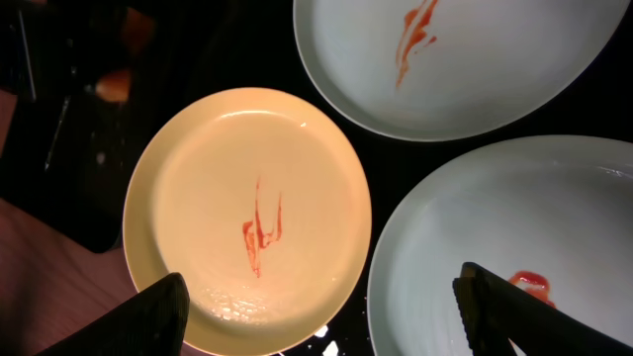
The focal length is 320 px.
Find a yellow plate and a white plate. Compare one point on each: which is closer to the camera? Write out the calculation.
Yellow plate: pixel (247, 216), depth ≈ 23.9 cm
White plate: pixel (515, 47), depth ≈ 18.2 cm
Comparison: 18.2 < 23.9
Closer to the camera: white plate
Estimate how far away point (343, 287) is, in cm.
20.3
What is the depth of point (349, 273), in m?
0.204
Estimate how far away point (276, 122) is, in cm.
23.9
